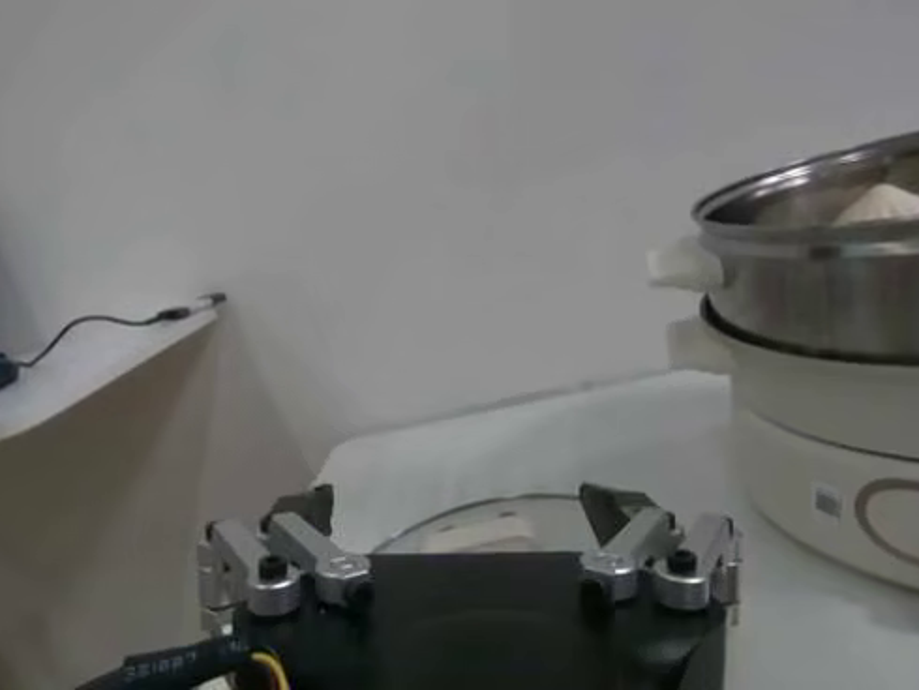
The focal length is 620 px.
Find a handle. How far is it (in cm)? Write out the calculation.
Location: (685, 267)
Edges: (647, 264), (721, 264)
Size in the image = 721 − 647 = 74 px
Real size ≈ 4.8 cm
Distance from the camera = focal length × real size / size in the image = 620 × 4.8 / 74 = 40.2 cm
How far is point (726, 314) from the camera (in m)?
0.401
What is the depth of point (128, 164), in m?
0.748
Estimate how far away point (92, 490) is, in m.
0.904
